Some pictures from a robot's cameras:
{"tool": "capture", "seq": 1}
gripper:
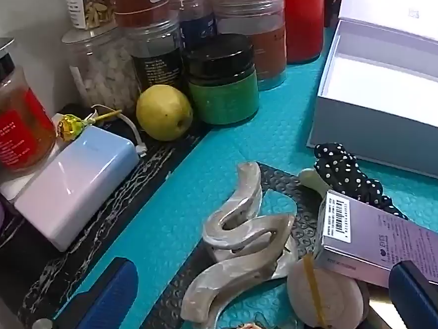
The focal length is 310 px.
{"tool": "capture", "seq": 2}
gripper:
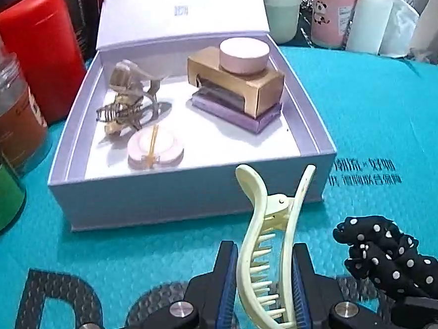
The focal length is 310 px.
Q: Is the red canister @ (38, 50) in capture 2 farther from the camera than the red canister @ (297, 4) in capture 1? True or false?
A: False.
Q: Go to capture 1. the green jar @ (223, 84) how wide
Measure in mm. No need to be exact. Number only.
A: 69
